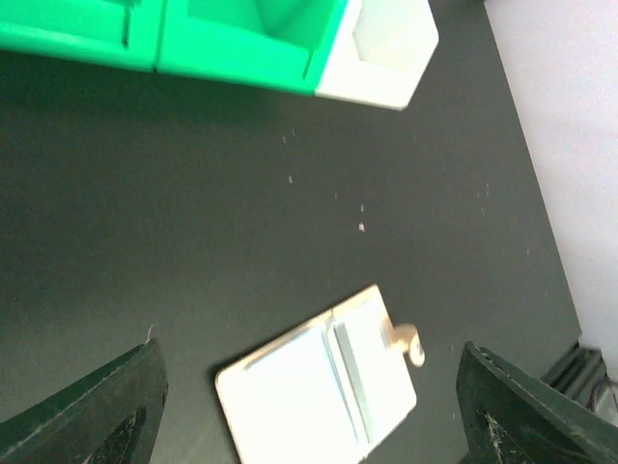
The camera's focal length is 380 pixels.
Lateral offset, tool tip to the white bin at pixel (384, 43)? Answer in a sentence. Relative to the jaws, the side-to-side position of the white bin is 6.5 cm to the right.
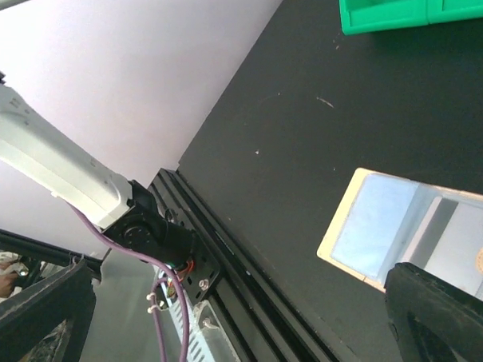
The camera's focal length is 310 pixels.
Lateral offset, tool tip to the green bin at pixel (386, 10)? Answer in a sentence. Relative to the jaws, the side-to-side position of the green bin at pixel (386, 10) is 17.4 cm to the right.
